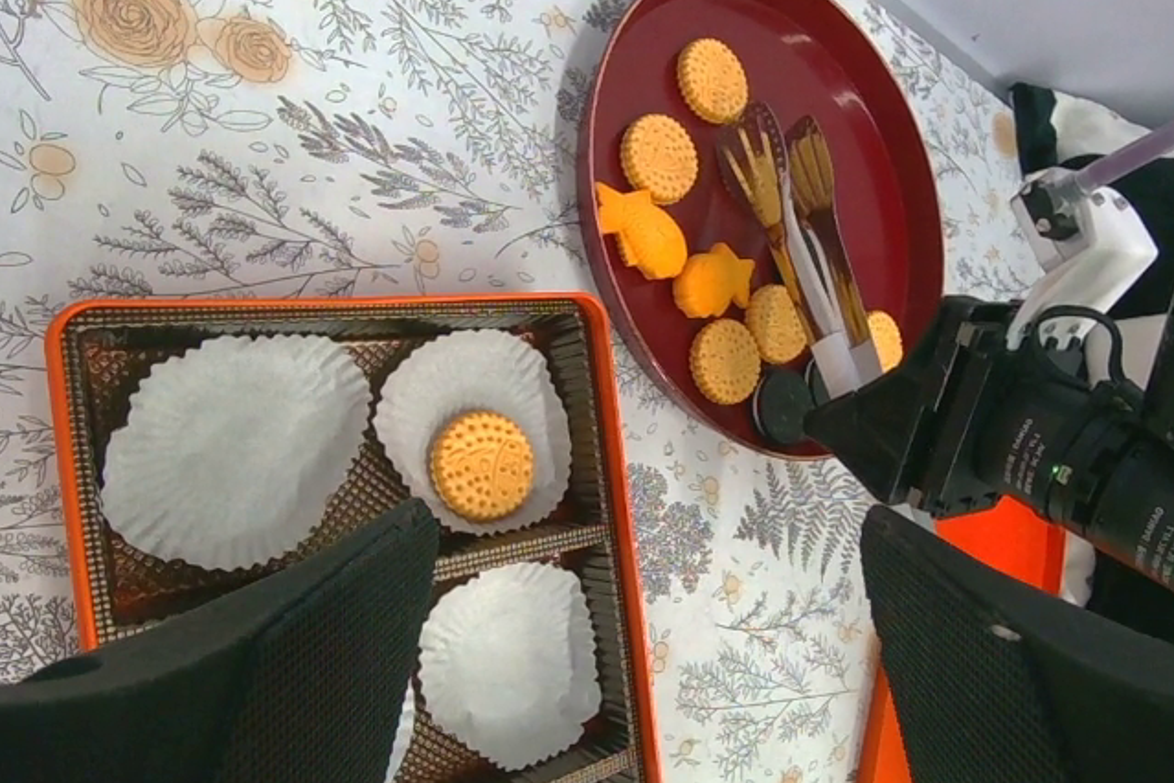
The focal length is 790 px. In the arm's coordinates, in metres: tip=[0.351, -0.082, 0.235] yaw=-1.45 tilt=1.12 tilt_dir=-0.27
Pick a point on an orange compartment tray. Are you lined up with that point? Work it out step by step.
Orange compartment tray: at (607, 443)
Going straight down, the gripper lands at: (318, 506)
Offset right in the image ≈ 0.111 m
Offset up in the image ≈ 0.029 m
Image right, in the arm's axes = (cos(yaw), sin(yaw)) = (cos(-1.45), sin(-1.45)) = (0.121, -0.993)
Image up, in the arm's axes = (-sin(yaw), cos(yaw)) = (0.993, 0.121)
Move = offset right * image right + offset up * image up = 0.111 * (0.121, -0.993) + 0.029 * (0.993, 0.121) = (0.042, -0.107) m
Target = tip + move = (0.351, -0.082) + (0.042, -0.107) = (0.393, -0.189) m
Distance to move = sqrt(0.042^2 + (-0.107)^2) = 0.115 m
Lined up (within 0.02 m)? 0.115 >= 0.02, so no
